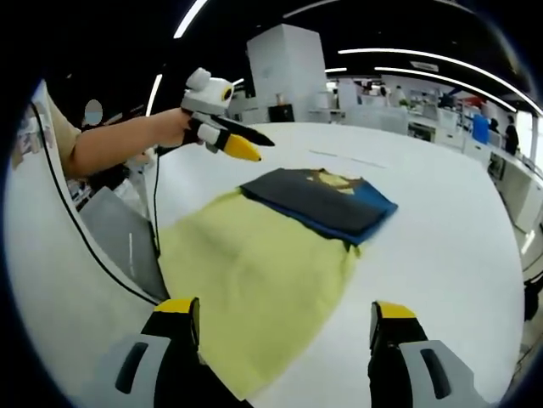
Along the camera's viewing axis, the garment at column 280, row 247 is 26.7 cm out.
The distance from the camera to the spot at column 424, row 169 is 40.2 cm.
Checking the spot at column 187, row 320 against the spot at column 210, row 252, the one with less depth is the spot at column 187, row 320.
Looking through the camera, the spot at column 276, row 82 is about 258.6 cm away.
